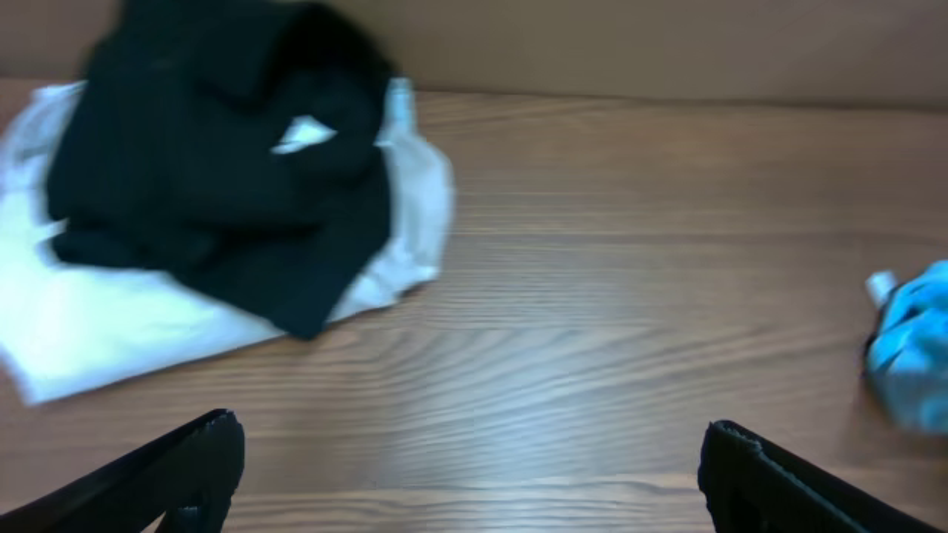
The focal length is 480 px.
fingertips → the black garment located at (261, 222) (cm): 24.8
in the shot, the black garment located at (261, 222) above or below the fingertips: above
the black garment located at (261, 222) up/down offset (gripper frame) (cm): down: 3.3
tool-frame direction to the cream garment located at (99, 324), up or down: down
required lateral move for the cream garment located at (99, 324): left
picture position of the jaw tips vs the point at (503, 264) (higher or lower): lower
